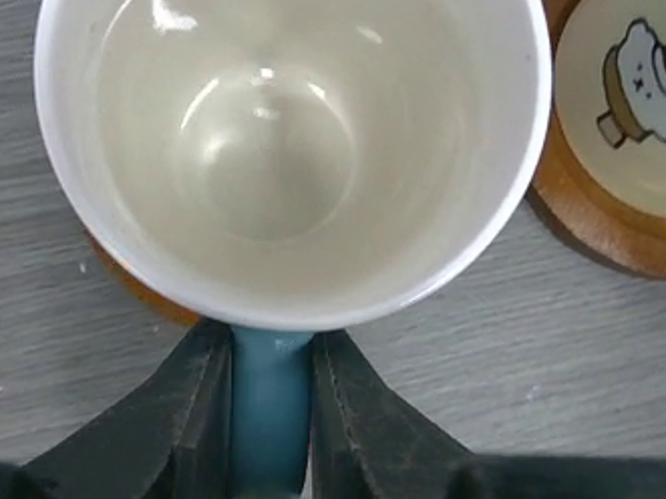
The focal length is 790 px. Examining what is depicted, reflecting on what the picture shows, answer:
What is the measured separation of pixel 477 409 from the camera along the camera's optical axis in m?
0.236

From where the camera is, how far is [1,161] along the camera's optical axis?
22.4 centimetres

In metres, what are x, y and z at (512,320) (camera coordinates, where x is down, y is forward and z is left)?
(0.021, 0.239, -0.053)

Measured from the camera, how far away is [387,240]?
143mm

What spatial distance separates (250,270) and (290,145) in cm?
3.3

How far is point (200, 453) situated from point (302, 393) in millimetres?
40

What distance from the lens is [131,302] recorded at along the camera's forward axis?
225 mm

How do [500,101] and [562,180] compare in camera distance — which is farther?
[562,180]

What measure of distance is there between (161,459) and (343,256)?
7.1cm

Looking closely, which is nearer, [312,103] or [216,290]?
[216,290]

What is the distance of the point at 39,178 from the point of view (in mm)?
225

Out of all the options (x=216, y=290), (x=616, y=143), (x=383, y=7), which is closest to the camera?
(x=216, y=290)

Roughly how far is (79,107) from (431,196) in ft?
0.205

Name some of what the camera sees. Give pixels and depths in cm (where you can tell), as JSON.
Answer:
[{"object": "brown coaster", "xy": [135, 290]}, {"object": "white cup", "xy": [292, 65], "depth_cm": 16.0}]

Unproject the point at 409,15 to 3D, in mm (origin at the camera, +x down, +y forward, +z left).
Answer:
(-42, 143, -14)

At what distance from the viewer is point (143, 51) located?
14.0cm

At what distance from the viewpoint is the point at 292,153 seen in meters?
0.163

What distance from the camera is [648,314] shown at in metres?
0.244
